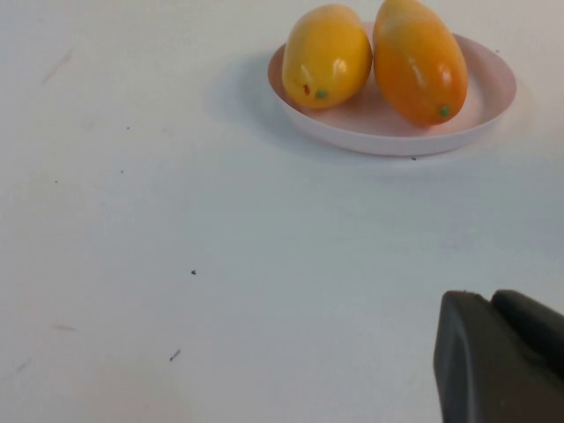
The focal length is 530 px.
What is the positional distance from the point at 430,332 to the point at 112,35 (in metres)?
0.409

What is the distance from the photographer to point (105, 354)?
0.250 meters

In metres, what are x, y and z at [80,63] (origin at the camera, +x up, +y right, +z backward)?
(0.135, -0.172, -0.466)

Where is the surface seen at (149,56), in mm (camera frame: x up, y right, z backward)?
(143, -114, -473)

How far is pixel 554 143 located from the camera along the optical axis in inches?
14.47

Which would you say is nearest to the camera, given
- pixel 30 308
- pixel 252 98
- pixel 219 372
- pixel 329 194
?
pixel 219 372

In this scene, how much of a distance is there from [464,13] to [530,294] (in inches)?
14.32

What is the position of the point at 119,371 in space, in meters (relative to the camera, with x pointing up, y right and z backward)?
(-0.069, -0.072, -0.243)

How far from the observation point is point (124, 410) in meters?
0.229

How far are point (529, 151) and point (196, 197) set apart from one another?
22.4 cm

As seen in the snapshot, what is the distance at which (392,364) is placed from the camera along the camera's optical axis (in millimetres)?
243

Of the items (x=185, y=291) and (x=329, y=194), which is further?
(x=329, y=194)

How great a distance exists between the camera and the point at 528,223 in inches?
12.18

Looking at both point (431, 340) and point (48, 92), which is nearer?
point (431, 340)

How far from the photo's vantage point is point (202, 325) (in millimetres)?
260

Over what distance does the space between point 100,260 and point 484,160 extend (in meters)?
0.249

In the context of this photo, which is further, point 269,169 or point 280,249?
point 269,169

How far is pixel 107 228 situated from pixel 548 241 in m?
0.250

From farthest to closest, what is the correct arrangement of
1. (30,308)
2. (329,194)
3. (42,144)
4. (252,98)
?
(252,98) > (42,144) > (329,194) > (30,308)

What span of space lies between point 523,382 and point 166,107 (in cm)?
37.3

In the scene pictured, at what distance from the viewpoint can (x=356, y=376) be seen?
23.8 centimetres

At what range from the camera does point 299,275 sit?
0.283 meters

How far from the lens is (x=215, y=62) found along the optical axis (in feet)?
1.524
